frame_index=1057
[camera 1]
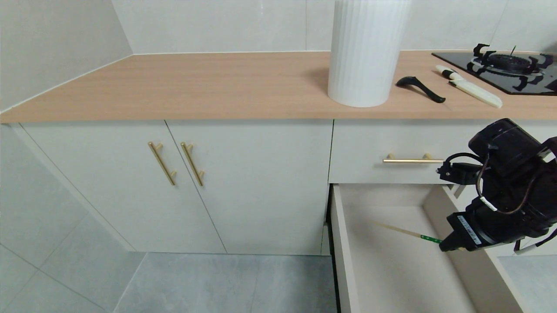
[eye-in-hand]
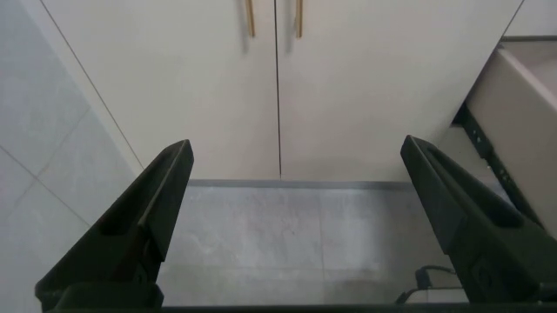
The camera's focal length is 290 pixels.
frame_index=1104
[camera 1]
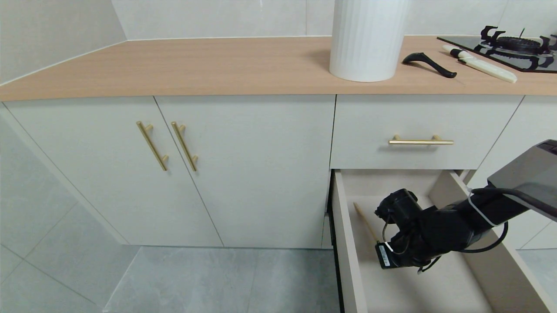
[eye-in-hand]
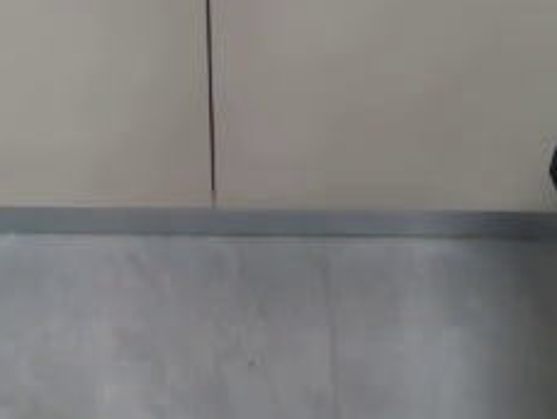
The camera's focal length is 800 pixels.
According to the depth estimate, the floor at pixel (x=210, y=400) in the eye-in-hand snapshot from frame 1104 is 75.1 cm from the camera.
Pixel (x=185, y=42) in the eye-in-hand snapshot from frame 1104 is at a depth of 62.3 cm.
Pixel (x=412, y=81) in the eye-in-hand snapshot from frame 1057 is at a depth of 57.7 cm.
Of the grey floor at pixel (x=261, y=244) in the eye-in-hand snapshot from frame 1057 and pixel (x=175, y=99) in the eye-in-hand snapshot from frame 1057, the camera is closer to pixel (x=175, y=99) in the eye-in-hand snapshot from frame 1057.
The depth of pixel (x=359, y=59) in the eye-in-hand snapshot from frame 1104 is 64.8 cm.
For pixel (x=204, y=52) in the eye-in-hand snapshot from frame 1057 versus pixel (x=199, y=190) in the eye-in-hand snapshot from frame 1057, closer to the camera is pixel (x=204, y=52) in the eye-in-hand snapshot from frame 1057.
